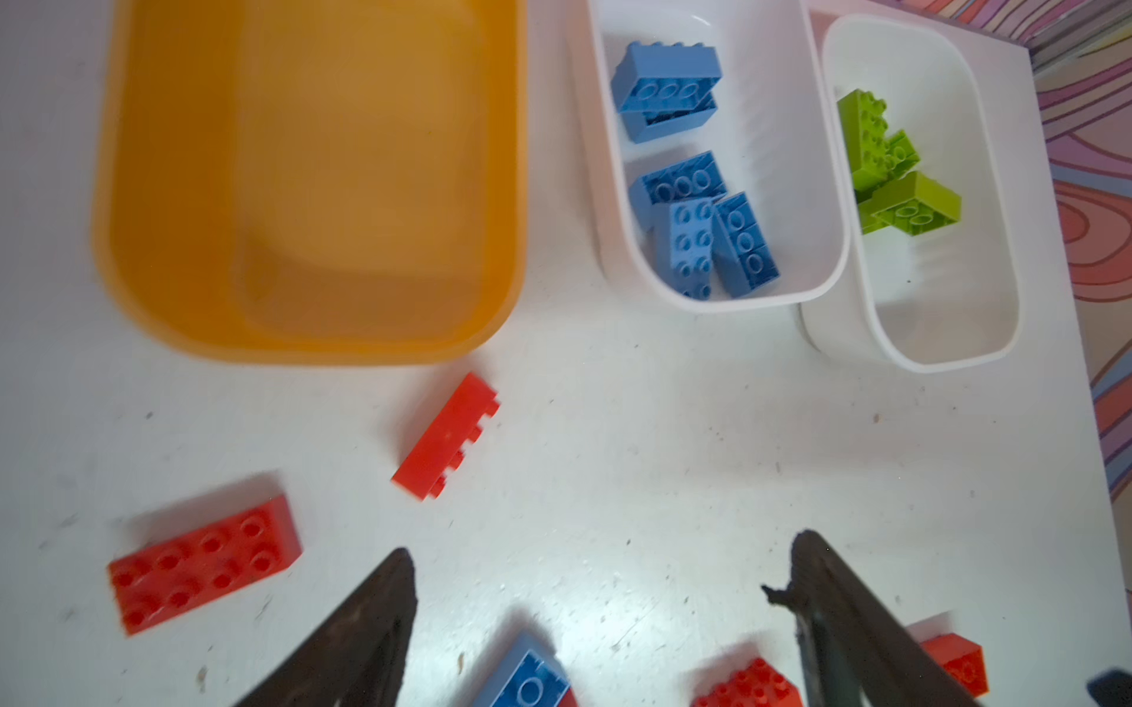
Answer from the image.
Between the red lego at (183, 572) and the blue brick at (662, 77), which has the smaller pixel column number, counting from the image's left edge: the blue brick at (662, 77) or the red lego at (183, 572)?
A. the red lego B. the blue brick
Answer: A. the red lego
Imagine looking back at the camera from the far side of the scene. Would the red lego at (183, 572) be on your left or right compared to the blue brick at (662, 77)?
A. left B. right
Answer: B. right
